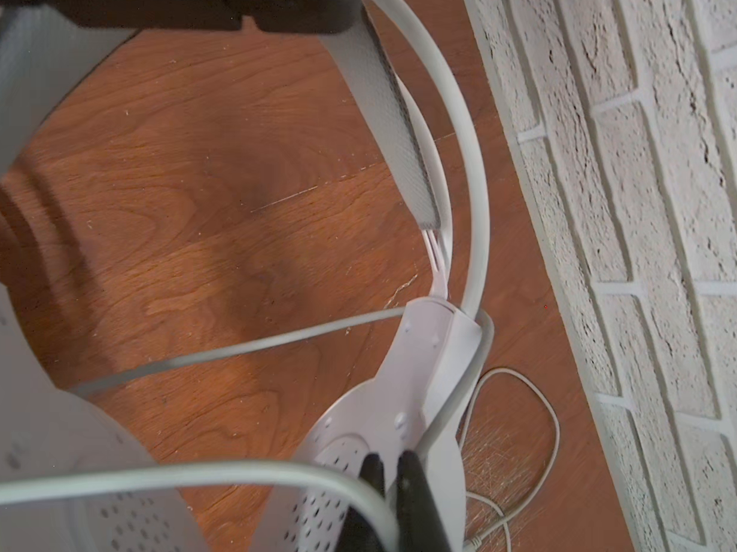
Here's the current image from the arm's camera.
[request] What is the true 3D distance from the spot at (x=437, y=193) to the spot at (x=502, y=35) (centimeters)? No need to be exact. Just the number.
[reply] 34
[request] Ranking the spot at (x=367, y=238) and the spot at (x=241, y=491) by distance from the camera, which comes out farther?
[reply] spot at (x=367, y=238)
[request] Which one's nearer, the spot at (x=502, y=35) or the spot at (x=256, y=511)?
[reply] spot at (x=256, y=511)
[request] Which one is closer to the lens, the spot at (x=437, y=193) or the spot at (x=648, y=414), in this image?
[reply] spot at (x=437, y=193)
[request] Work out how far the spot at (x=632, y=346) is from the camera's viewpoint. In centimeters, please. No need to be exact. Just the number.
[reply] 43
[request] Find the real distance, not the image one, between the spot at (x=241, y=491) and the spot at (x=648, y=414). In centimeters, please. No need to be exact. Just the number.
[reply] 43
